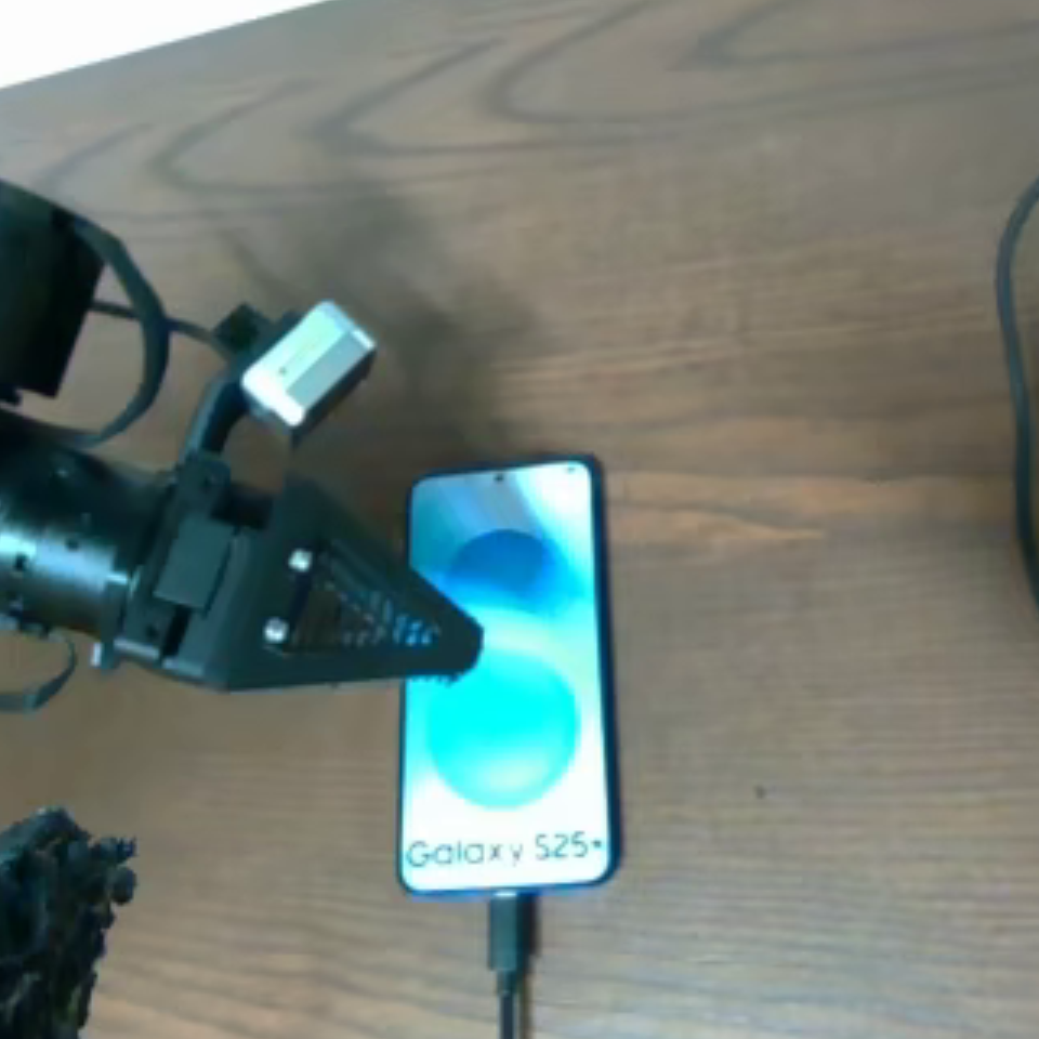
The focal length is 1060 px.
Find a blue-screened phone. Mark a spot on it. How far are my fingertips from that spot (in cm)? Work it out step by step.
Where the fingertips would meet: pixel (582, 881), depth ≈ 9.5 cm
Blue-screened phone: pixel (504, 725), depth ≈ 37.2 cm
Forward = object depth - fingertip depth = 37.2 - 9.5 = 27.7 cm
Right of the fingertips ≈ -2.8 cm
Down from the fingertips ≈ 4.7 cm
Total distance = sqrt(forward^2 + right^2 + down^2) = sqrt(27.7^2 + (-2.8)^2 + 4.7^2) = 28.2 cm
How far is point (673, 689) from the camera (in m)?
0.372
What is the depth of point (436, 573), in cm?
40.8
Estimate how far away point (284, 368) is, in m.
0.344
